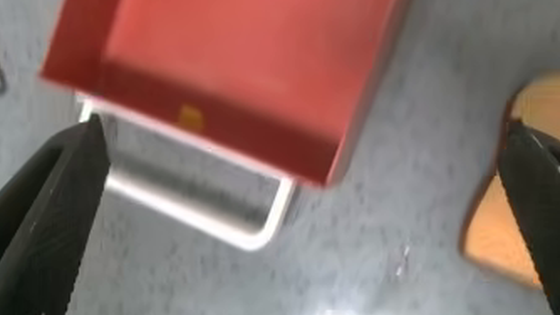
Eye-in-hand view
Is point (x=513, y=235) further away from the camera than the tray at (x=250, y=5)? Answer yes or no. no
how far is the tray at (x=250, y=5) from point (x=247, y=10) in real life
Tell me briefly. The actual distance between point (x=247, y=10) and the tray at (x=250, y=5) is close to 0.4 cm.
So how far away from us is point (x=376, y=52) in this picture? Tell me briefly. Point (x=376, y=52) has a depth from the camera of 29.3 cm.
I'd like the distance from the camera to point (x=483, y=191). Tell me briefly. Point (x=483, y=191) appears at a camera distance of 32.3 cm.
